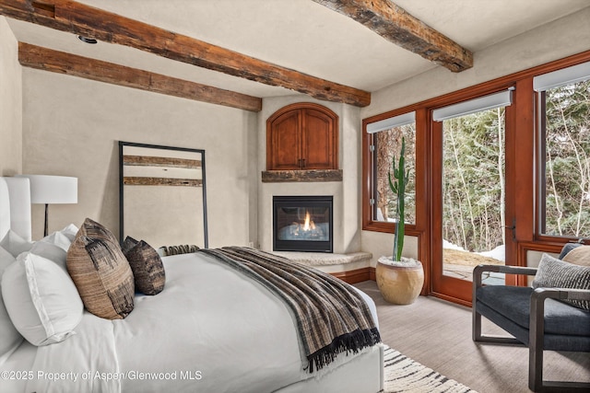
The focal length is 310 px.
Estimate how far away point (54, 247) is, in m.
1.354
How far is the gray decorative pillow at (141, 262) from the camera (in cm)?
163.5
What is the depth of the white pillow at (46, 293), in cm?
107.3
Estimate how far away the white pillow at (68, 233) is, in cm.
193.1
